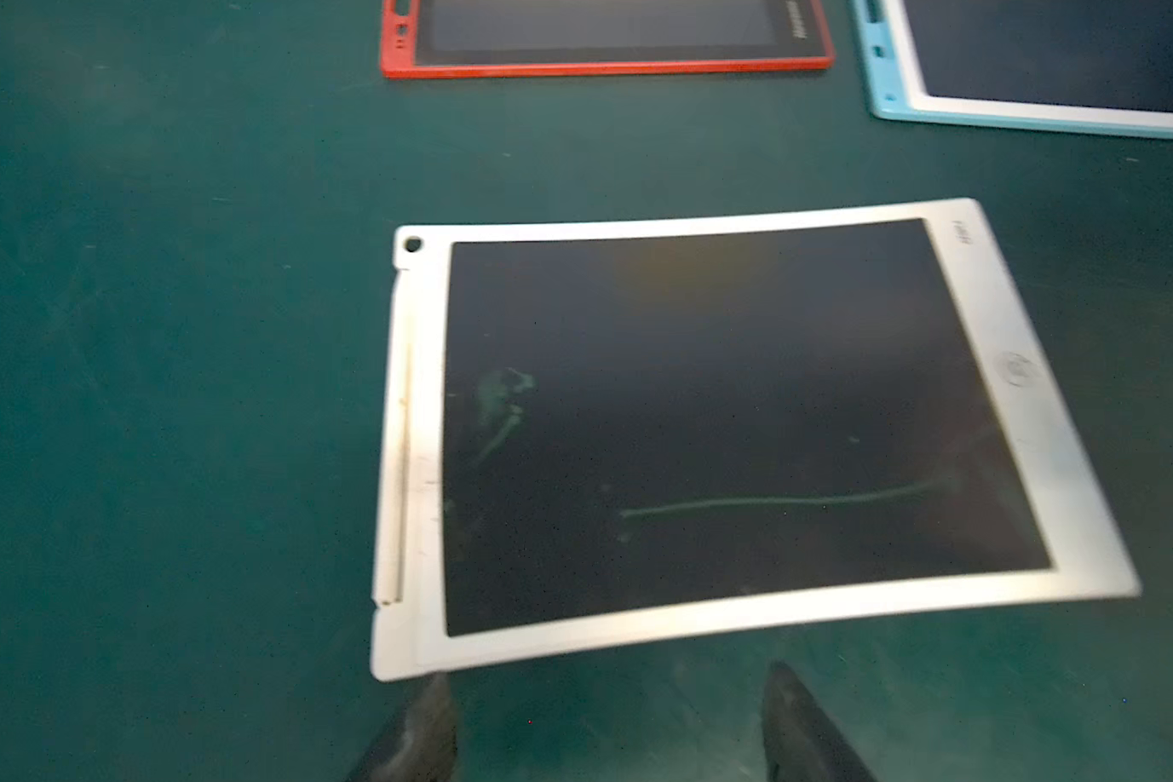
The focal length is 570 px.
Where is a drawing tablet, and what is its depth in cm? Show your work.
Pixel: (718, 416)
Edges: (381, 456), (1056, 379)
Size in the image = √((1056 − 381)² + (456 − 379)²) = 679 px
True size ≈ 25.4 cm
Distance from the camera = focal length × true size / size in the image = 570 × 25.4 / 679 = 21.3 cm
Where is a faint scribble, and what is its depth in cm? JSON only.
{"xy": [506, 401], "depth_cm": 20.8}
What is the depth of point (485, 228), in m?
0.236
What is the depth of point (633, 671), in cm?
17.6
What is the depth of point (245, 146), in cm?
24.9
